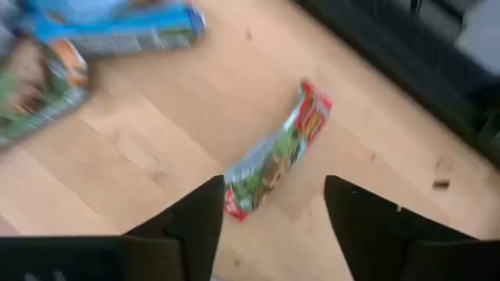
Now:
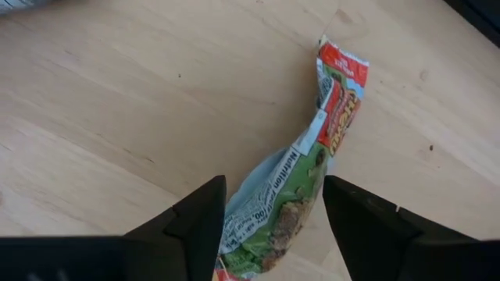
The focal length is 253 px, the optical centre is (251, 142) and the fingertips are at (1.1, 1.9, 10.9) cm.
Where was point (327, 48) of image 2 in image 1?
[308, 83]
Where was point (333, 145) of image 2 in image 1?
[306, 133]
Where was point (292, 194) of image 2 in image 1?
[276, 151]
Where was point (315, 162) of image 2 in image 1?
[291, 136]
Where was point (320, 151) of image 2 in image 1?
[295, 131]
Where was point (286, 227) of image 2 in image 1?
[270, 168]
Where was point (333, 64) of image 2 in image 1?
[310, 91]
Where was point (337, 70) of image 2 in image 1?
[312, 95]
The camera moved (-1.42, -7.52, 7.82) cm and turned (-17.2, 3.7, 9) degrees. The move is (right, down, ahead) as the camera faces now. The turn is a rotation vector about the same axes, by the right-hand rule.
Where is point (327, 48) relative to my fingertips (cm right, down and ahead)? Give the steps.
Match in image 1: (308, 83)
Lens distortion: small
With the camera's turn undone = (308, 83) rotated by (17.2, -3.7, -9) degrees = (280, -13)
Disparity in y = -13 − 48 = -61 px
Pixels from centre = -13 − 142 = -155 px
Depth = (focal length × move down − pixels from centre × move ahead) ÷ disparity = (253 × (-7.52) − (-155) × 7.82) ÷ (-61) = (-1902.56 − (-1212.1)) ÷ (-61) = -690.46 ÷ (-61) = 11.3 cm
Right of the camera = (x − centre x) × depth ÷ focal length = (327 − 251) × 11.3 ÷ 253 = 3.4 cm
Down from the camera = (y − centre y) × depth ÷ focal length = (48 − 142) × 11.3 ÷ 253 = -4.2 cm
From the fingertips = (right, down, depth) − fingertips = (3.4, -4.2, 11.3) − (1.1, 1.9, 10.9) = (2.3, -6.1, 0.4) cm
Would closing now pinch that exact spot? no
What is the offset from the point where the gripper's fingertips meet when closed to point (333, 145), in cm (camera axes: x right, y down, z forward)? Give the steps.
Match in image 1: (306, 133)
Lens distortion: small
With the camera's turn undone = (306, 133) rotated by (17.2, -3.7, -9) degrees = (284, 47)
Disparity in y = 47 − 145 = -98 px
Pixels from centre = 47 − 142 = -95 px
Depth = (focal length × move down − pixels from centre × move ahead) ÷ disparity = (253 × (-7.52) − (-95) × 7.82) ÷ (-98) = (-1902.56 − (-742.9)) ÷ (-98) = -1159.66 ÷ (-98) = 11.8 cm
Right of the camera = (x − centre x) × depth ÷ focal length = (333 − 251) × 11.8 ÷ 253 = 3.8 cm
Down from the camera = (y − centre y) × depth ÷ focal length = (145 − 142) × 11.8 ÷ 253 = 0.1 cm
From the fingertips = (right, down, depth) − fingertips = (3.8, 0.1, 11.8) − (1.1, 1.9, 10.9) = (2.7, -1.8, 0.9) cm
Would closing now pinch that exact spot? maybe
